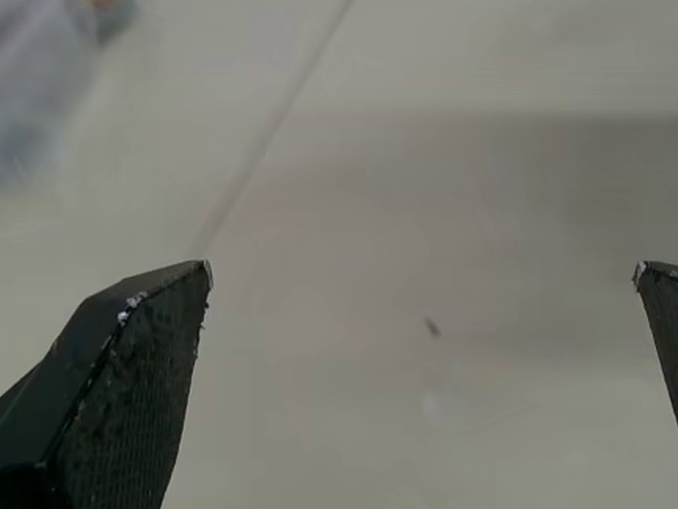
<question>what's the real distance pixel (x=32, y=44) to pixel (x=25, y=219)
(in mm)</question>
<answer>76</answer>
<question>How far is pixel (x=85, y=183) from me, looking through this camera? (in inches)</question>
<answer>10.5</answer>
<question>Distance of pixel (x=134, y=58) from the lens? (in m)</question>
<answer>0.321</answer>
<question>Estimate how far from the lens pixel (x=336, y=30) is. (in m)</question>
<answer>0.298</answer>
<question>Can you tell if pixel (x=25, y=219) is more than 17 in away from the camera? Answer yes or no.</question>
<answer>no</answer>
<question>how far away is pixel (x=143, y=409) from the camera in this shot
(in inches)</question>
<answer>2.9</answer>
